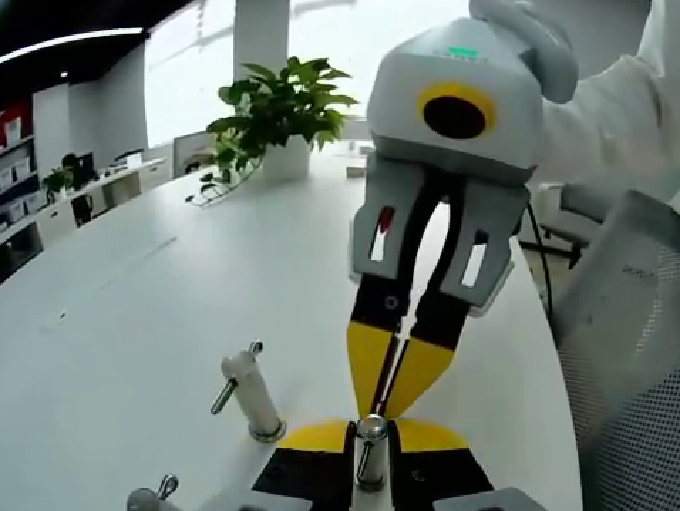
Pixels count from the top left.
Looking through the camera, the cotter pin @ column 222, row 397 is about 0.127 m away.
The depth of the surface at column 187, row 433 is 0.164 m.
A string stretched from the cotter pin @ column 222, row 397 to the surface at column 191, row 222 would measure 0.519 m.
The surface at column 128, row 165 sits 2.885 m from the camera.
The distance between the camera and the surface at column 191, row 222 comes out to 0.562 m.
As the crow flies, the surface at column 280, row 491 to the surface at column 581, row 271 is 0.316 m.
